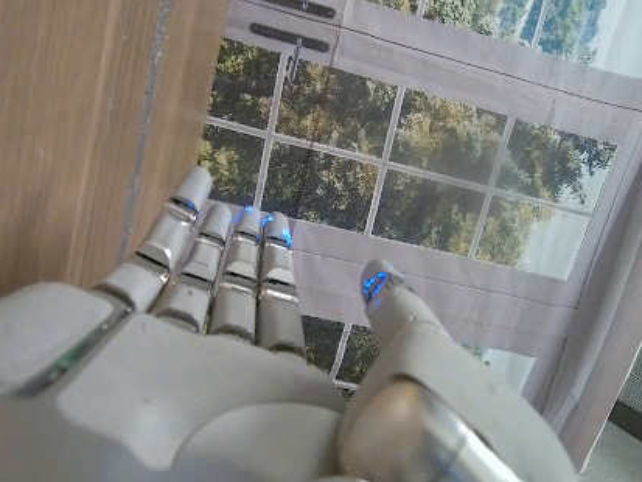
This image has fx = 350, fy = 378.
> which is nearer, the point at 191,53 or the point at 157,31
The point at 157,31.
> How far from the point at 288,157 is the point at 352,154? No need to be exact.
Approx. 107 mm.
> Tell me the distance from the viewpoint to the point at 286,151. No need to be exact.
Approx. 575 mm.
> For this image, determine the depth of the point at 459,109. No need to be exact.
Approx. 612 mm.
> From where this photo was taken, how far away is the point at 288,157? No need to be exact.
Approx. 577 mm.
